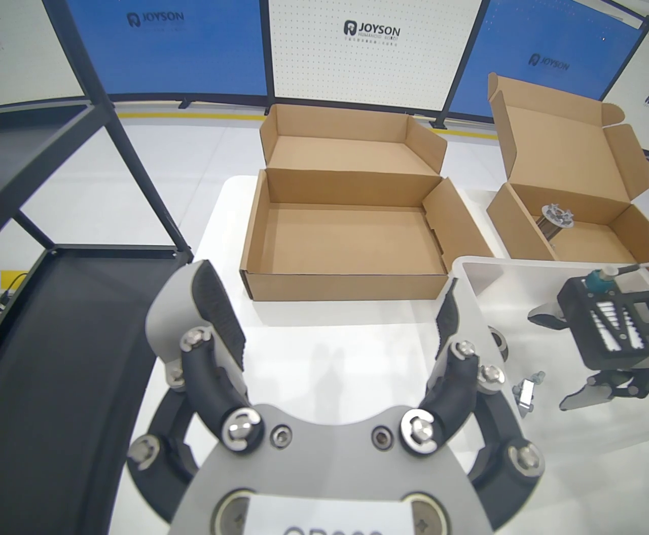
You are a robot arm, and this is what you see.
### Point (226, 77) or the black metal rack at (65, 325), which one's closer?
the black metal rack at (65, 325)

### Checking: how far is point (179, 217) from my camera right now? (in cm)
113.6 centimetres

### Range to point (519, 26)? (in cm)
136.0 centimetres

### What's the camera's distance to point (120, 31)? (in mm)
1295 millimetres

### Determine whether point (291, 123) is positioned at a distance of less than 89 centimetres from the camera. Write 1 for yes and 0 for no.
1

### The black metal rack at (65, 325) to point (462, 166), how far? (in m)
2.142 metres

